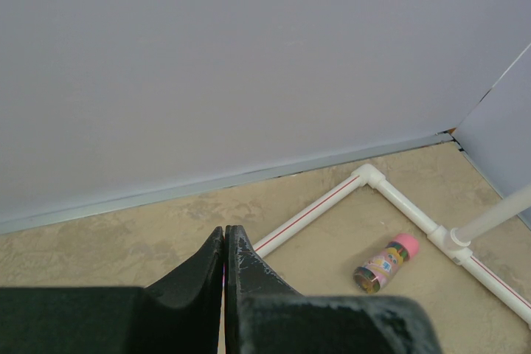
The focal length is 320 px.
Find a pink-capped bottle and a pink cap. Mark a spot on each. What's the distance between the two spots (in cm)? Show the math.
Pink-capped bottle: at (374, 274), depth ~ 47.1 cm
Pink cap: at (404, 239), depth ~ 52.2 cm
Difference across the image ~ 8.3 cm
Depth difference = 52.2 - 47.1 = 5.1 cm
Total distance = sqrt(difference across the image**2 + depth difference**2) = sqrt(8.3**2 + 5.1**2) = 9.7 cm
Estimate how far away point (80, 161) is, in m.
0.469
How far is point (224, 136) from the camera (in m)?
0.525
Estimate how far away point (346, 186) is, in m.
0.588
